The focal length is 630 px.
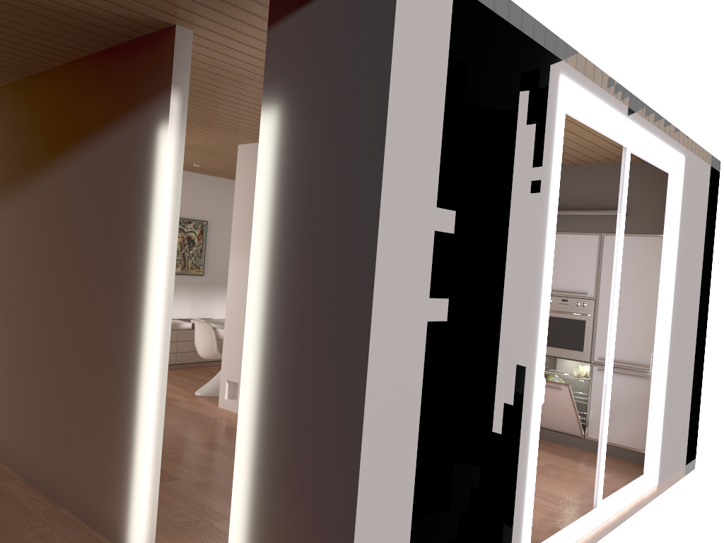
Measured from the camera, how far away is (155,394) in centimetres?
318

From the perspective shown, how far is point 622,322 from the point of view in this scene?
573cm

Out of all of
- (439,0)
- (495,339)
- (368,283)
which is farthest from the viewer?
(495,339)

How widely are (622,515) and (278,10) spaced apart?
13.1ft

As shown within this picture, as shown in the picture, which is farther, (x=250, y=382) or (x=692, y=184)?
(x=692, y=184)

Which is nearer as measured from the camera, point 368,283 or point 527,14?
point 368,283

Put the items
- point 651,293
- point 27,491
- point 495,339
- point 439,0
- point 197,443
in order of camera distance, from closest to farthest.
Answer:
1. point 439,0
2. point 495,339
3. point 27,491
4. point 197,443
5. point 651,293

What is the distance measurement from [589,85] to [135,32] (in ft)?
8.11

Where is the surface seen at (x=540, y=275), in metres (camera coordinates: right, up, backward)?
(0.91, -0.02, -3.19)

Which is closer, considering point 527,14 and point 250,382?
point 250,382

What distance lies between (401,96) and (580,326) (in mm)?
4359

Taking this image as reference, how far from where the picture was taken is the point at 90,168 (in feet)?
12.0

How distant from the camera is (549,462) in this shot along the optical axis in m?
5.40

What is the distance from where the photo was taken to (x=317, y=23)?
246 centimetres

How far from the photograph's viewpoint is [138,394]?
3212 millimetres

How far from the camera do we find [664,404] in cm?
500

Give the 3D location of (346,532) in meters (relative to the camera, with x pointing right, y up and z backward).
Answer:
(-0.05, -0.93, -2.24)

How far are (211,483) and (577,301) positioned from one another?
12.2 feet

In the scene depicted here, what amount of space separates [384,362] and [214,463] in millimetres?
2927

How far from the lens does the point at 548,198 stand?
3196 mm

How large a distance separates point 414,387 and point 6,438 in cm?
335

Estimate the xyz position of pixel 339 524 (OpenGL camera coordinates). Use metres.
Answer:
(-0.08, -0.91, -2.27)

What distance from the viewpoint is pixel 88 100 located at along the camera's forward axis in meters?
3.73
